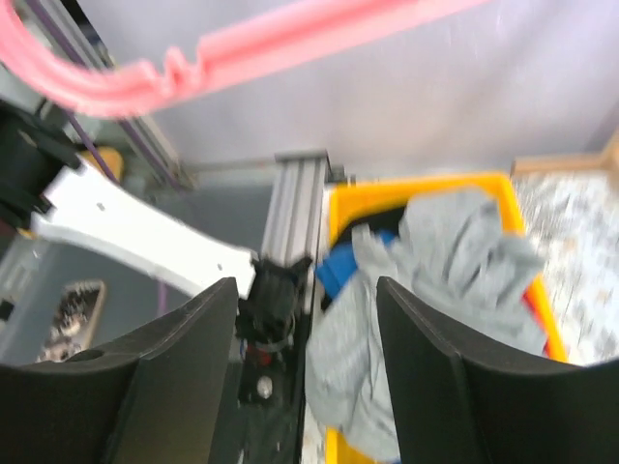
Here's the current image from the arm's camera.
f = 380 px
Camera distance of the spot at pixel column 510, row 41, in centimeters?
47.4
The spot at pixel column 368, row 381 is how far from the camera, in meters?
0.340
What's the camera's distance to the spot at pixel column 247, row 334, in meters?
0.424
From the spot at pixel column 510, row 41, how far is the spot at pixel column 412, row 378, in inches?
20.6
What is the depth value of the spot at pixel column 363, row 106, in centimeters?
58.3
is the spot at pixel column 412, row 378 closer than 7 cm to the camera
nope
